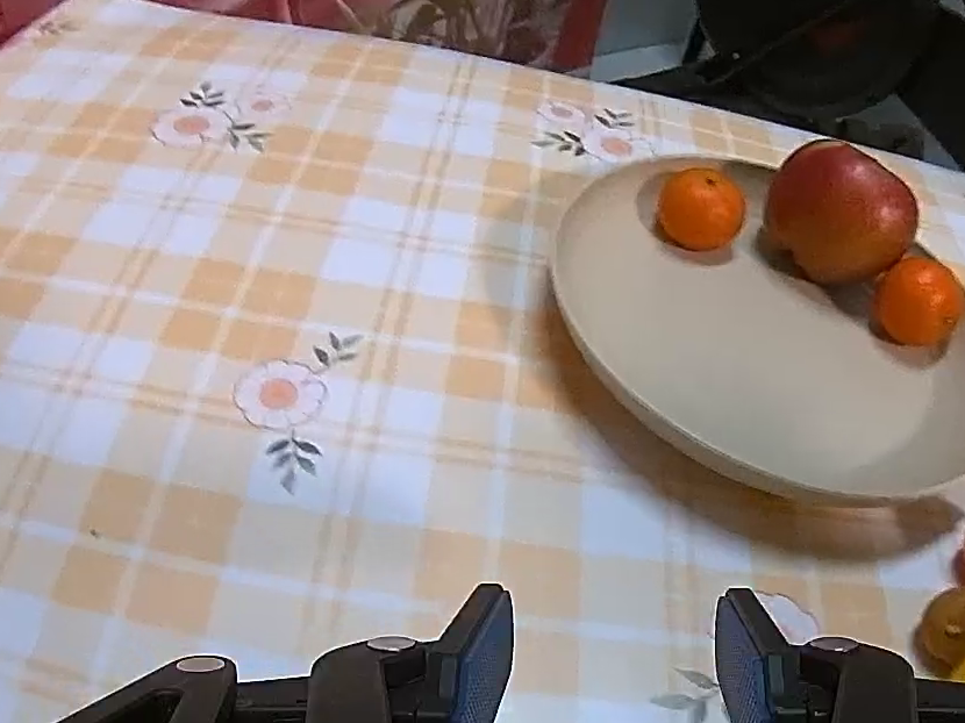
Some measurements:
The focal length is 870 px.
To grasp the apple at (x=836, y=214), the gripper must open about 6.4 cm.
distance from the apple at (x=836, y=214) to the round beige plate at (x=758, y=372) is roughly 7.8 cm
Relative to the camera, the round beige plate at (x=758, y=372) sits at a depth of 33.6 cm.
